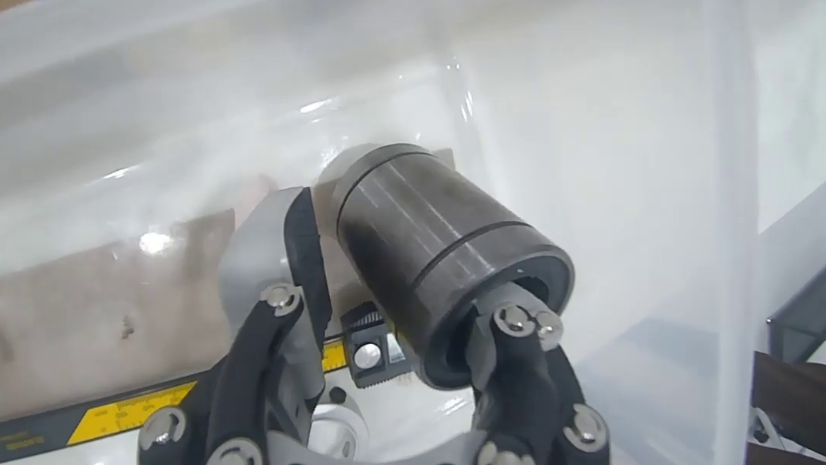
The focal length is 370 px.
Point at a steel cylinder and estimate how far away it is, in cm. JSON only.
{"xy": [420, 234], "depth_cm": 10.6}
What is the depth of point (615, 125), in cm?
19.8
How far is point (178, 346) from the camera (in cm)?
14.5
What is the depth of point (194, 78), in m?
0.131
